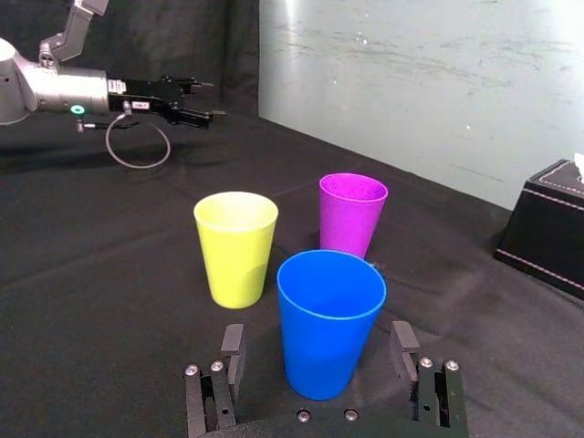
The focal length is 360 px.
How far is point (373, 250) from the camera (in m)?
0.391
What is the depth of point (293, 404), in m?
0.227
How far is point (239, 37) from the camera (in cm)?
95.5
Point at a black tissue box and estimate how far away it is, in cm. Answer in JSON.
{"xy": [542, 242], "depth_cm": 35.6}
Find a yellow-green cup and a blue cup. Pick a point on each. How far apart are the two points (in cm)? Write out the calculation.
Yellow-green cup: pixel (235, 221), depth ≈ 30.8 cm
Blue cup: pixel (333, 294), depth ≈ 24.7 cm
Gap in the image plane ≈ 9.2 cm
Depth gap = 30.8 − 24.7 = 6.1 cm
Distance = √(gap in the image plane² + depth gap²) = √(9.2² + 6.1²) = 11.0 cm
